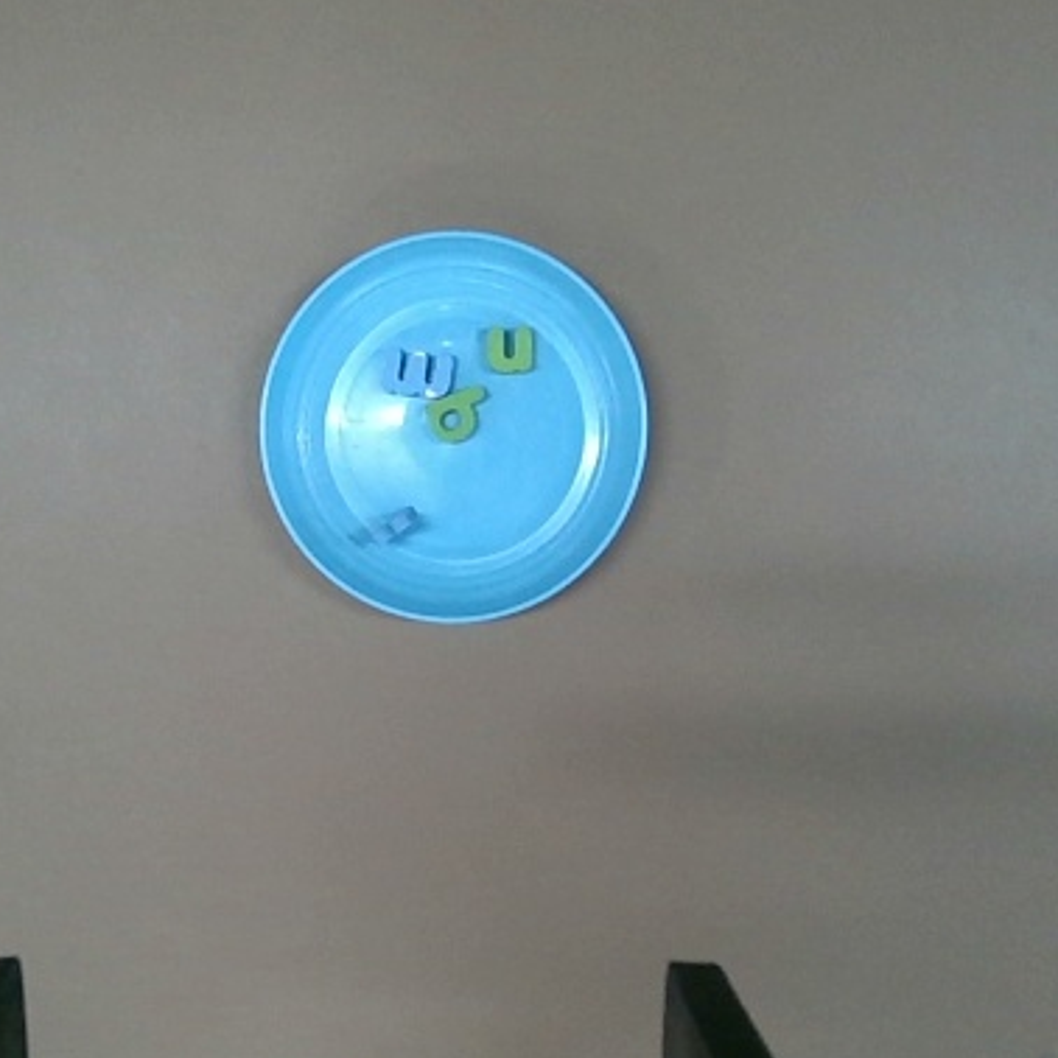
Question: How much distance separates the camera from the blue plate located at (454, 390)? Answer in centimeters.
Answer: 57.0 cm

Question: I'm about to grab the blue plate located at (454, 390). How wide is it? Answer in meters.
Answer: 0.198 m

